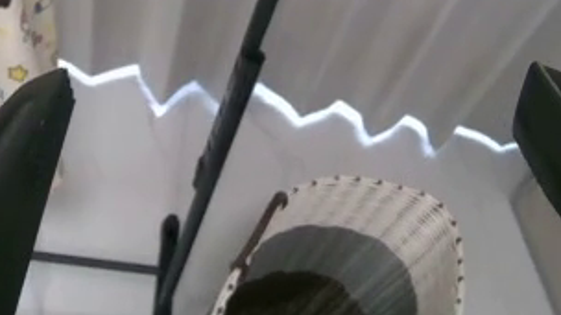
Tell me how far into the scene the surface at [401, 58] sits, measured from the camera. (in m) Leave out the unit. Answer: 1.453
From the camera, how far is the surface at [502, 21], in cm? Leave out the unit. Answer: 135.4
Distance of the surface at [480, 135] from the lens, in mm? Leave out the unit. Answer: 1738
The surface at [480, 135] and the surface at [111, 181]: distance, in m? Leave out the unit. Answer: 1.033
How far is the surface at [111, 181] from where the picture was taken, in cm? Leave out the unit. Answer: 132.7
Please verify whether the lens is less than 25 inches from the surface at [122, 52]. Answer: No.
